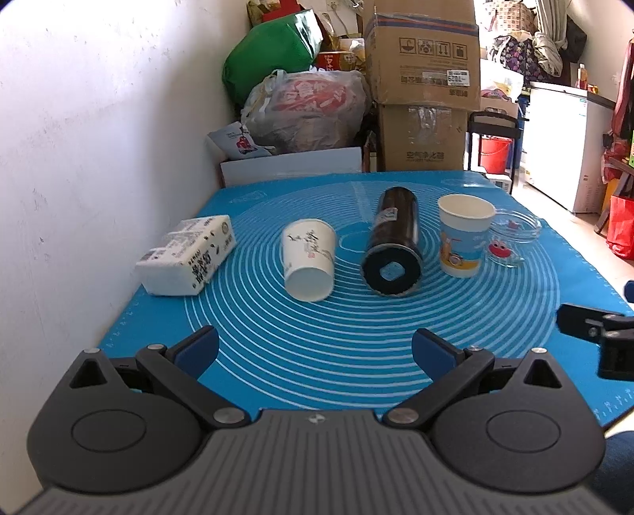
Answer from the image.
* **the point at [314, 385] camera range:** 0.230 metres.
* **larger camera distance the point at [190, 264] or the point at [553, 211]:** The point at [553, 211].
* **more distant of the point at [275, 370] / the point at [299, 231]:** The point at [299, 231].
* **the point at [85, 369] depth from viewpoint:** 0.068 metres.
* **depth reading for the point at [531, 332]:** 0.237 metres.
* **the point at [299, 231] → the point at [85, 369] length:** 0.279 metres.
